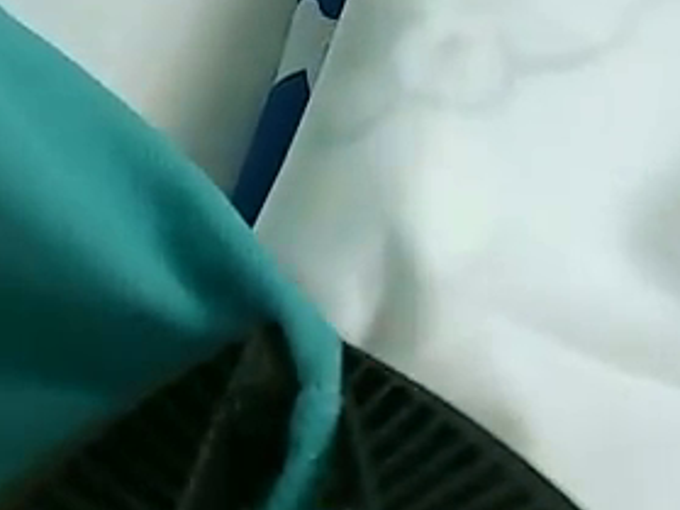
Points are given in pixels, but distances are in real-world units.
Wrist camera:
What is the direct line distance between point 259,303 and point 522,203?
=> 2.9 inches.
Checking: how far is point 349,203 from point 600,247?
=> 1.9 inches.
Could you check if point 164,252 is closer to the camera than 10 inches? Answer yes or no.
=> Yes.
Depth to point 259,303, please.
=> 5.7 inches.
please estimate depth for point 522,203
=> 7.9 inches.
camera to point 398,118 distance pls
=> 7.9 inches.
